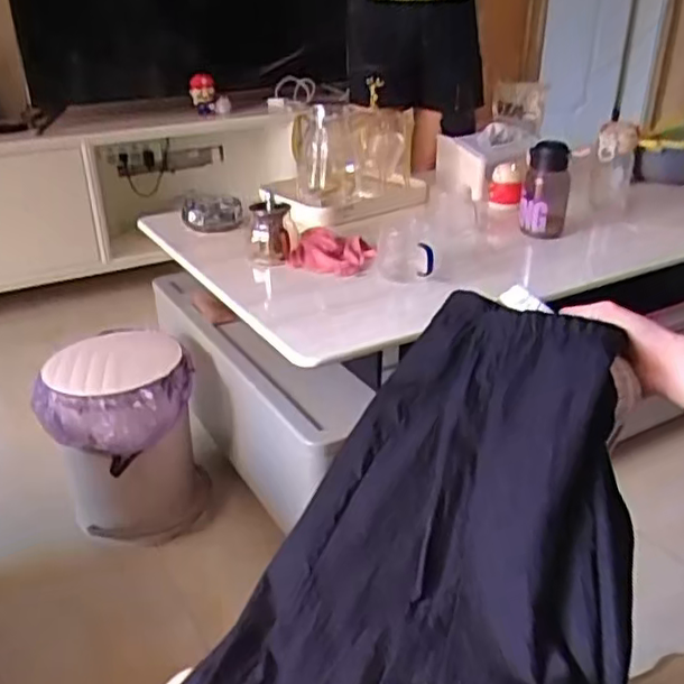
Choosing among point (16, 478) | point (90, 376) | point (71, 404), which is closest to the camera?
point (71, 404)

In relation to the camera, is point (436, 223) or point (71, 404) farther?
point (436, 223)

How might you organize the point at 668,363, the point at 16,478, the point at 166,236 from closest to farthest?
the point at 668,363, the point at 166,236, the point at 16,478

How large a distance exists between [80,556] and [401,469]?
865 mm

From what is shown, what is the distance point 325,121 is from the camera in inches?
62.60

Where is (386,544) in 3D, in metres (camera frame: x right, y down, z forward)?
(0.034, 0.156, 0.545)

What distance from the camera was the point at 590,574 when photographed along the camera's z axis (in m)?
0.492

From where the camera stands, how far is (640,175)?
1.799m

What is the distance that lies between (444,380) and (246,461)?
84.8 cm

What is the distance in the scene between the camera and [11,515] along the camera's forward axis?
1.513 m

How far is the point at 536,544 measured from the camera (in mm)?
503

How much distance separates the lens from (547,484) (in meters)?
0.524

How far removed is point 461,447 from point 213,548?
0.881 meters

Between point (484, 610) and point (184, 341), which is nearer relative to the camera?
point (484, 610)

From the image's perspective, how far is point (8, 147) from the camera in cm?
227.6

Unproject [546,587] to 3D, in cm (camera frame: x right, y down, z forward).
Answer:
(14.1, 16.9, 48.8)

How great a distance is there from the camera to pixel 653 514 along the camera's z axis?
137.3cm

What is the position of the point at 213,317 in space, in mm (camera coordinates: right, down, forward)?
(-266, -50, 1468)

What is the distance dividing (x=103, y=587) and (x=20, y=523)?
39.7 centimetres

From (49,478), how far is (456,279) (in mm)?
1387

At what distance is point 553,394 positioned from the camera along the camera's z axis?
564 millimetres

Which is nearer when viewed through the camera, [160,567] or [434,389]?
[434,389]

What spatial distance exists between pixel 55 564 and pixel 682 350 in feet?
3.469
